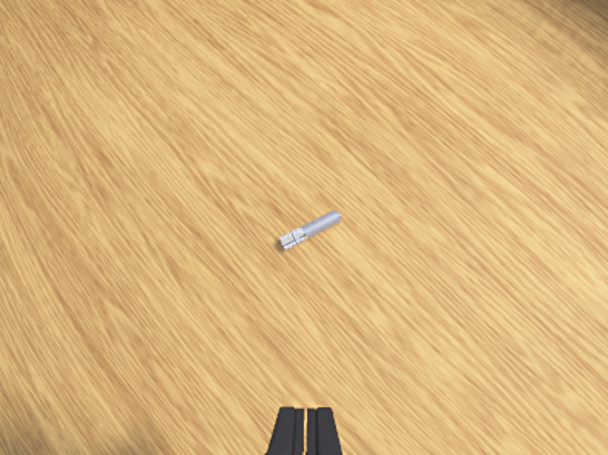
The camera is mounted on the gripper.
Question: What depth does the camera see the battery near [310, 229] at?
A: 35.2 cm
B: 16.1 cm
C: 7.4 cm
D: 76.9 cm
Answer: A

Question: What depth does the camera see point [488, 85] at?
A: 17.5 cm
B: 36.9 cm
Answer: B

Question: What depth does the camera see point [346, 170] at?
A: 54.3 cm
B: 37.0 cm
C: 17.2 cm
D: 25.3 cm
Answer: B

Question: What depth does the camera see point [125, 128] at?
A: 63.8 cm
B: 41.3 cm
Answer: B

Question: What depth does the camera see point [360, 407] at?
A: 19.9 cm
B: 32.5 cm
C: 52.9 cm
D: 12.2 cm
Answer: B

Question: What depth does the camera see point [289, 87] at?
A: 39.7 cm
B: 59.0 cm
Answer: A

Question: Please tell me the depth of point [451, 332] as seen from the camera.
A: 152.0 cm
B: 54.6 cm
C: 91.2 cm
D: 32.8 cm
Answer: D

